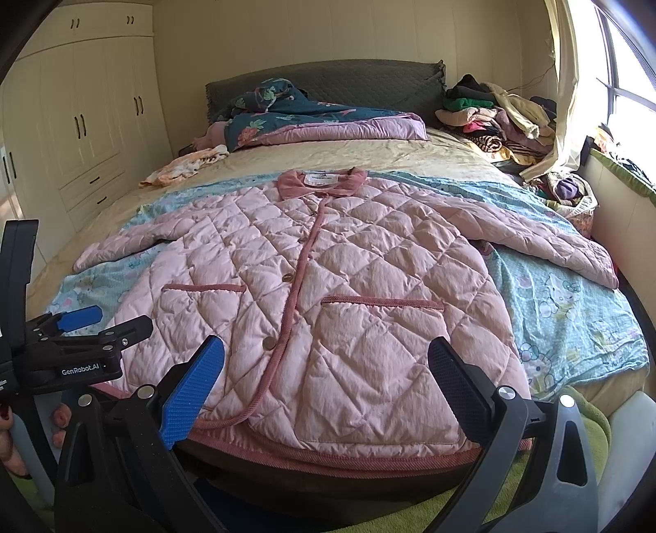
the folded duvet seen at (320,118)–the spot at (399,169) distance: 820 millimeters
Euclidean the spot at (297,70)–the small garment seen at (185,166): 1408 millimeters
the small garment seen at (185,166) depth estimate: 1095 millimeters
